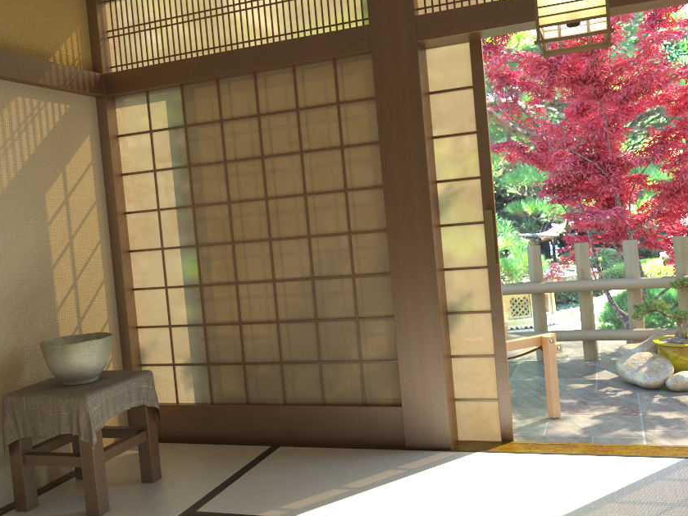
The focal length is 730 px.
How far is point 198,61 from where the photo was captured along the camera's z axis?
4.35 metres

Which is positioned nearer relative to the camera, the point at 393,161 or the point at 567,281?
the point at 393,161

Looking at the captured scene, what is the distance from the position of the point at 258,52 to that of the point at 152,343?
1.98m

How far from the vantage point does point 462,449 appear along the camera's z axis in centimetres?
401

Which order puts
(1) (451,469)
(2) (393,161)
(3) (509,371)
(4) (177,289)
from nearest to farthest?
(1) (451,469) → (2) (393,161) → (4) (177,289) → (3) (509,371)

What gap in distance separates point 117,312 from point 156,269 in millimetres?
378

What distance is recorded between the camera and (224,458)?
4.18 metres

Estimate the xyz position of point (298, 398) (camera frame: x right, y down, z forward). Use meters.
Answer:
(-0.27, 0.85, 4.40)

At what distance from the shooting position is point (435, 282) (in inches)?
156

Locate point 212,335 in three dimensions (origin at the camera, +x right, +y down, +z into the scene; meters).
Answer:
(-0.82, 0.49, 4.57)

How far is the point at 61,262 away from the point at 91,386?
3.19ft

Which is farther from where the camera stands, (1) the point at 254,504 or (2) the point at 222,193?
(2) the point at 222,193

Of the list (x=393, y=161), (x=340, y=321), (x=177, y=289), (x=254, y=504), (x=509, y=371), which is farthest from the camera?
(x=509, y=371)

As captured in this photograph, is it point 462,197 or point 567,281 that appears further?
point 567,281

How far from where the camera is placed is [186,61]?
4.38 meters

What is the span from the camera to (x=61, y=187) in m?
4.28

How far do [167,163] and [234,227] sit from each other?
0.62m

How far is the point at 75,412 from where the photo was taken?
11.3 ft

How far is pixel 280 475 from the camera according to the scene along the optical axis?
3.83 metres

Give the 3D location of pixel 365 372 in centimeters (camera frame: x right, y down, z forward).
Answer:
(12, 66, 424)

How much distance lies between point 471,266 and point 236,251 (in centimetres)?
143

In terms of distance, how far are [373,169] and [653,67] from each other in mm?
3246

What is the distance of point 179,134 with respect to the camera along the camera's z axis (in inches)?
179
